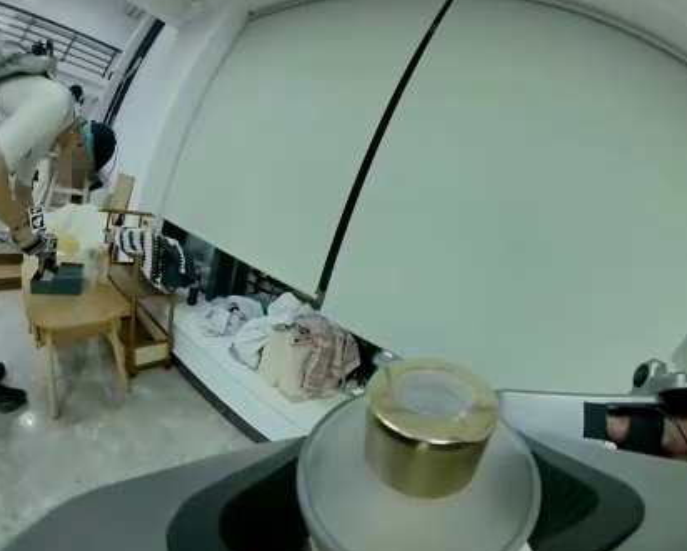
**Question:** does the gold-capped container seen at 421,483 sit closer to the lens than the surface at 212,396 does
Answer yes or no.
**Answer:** Yes.

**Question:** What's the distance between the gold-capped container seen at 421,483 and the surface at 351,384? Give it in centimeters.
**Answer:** 114.0 centimeters.

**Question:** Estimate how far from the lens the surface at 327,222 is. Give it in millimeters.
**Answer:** 1178 millimeters.

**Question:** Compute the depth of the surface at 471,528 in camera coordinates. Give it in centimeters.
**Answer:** 4.8 centimeters.

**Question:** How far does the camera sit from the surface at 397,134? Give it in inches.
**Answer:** 41.3 inches.

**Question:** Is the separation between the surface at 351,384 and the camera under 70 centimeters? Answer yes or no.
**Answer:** No.

